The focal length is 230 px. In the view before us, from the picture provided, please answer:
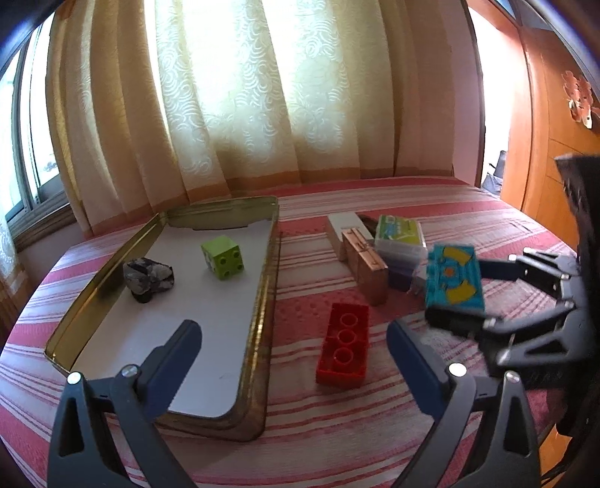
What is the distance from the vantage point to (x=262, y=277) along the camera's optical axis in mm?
163

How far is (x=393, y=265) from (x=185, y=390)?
21.0cm

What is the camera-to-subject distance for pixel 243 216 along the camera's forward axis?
32.7cm

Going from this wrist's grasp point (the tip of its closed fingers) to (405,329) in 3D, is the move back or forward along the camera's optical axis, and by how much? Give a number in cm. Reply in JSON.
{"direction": "back", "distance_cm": 3.8}

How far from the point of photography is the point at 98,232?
16.68 inches

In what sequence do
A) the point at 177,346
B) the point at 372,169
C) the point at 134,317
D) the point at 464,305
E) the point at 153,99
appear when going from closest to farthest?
the point at 177,346, the point at 464,305, the point at 134,317, the point at 153,99, the point at 372,169

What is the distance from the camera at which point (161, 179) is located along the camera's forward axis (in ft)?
1.35

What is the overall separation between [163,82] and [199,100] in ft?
0.30

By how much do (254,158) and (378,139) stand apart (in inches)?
11.93

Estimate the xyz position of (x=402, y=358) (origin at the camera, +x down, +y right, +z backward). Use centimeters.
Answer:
(4.5, 4.9, -8.6)

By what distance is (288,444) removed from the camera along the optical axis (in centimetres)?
10.5

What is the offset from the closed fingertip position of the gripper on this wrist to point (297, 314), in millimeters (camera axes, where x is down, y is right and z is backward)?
(16, 4, -68)

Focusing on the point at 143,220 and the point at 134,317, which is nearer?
the point at 134,317

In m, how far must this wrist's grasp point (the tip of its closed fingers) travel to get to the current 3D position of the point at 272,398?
0.06

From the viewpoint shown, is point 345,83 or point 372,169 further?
point 372,169

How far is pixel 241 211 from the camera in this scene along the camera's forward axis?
32.3 cm

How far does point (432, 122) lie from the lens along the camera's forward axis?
46.2 cm

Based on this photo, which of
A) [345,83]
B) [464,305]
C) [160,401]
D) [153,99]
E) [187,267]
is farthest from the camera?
[345,83]

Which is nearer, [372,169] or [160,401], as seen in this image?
[160,401]

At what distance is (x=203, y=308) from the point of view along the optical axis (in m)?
0.20

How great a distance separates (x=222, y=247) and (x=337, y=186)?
0.35 meters

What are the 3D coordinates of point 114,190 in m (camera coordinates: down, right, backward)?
(-0.148, -0.401, -0.381)

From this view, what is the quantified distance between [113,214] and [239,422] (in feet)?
1.80

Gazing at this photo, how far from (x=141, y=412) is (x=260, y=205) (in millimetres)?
298

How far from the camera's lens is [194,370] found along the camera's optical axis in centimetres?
14.6

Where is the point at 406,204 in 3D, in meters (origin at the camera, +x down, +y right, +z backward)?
(-0.099, 0.215, -0.391)

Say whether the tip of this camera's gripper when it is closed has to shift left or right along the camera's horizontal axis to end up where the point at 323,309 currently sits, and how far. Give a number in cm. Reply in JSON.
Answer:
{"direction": "right", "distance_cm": 2.7}
